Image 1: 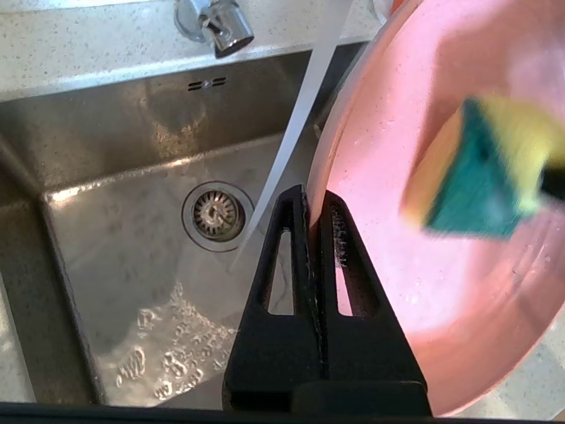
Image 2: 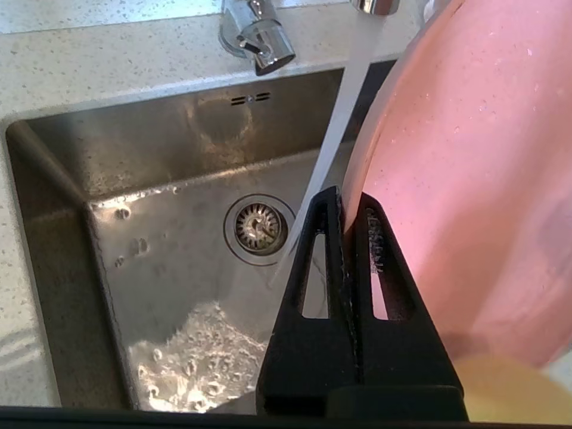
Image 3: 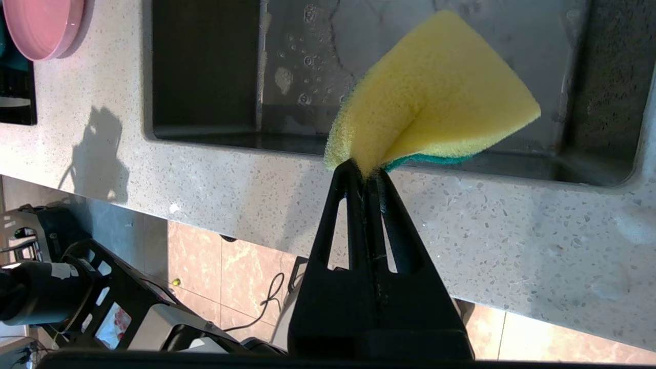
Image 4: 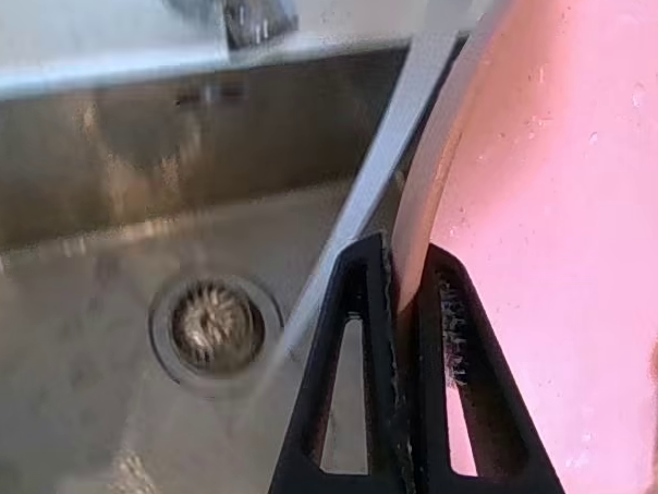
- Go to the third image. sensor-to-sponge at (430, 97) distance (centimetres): 12.8
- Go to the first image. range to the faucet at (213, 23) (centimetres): 37.5
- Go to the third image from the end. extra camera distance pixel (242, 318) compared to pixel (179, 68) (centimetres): 12.4
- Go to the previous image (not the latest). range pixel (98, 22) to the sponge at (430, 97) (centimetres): 52.4
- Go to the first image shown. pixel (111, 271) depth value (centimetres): 53.5
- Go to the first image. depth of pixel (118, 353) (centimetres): 49.6
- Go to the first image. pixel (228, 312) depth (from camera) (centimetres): 56.5
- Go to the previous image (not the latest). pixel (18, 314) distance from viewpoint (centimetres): 44.3
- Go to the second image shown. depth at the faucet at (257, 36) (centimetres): 38.5
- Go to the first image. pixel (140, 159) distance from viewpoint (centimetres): 57.0
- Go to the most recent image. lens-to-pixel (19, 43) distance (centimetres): 43.9
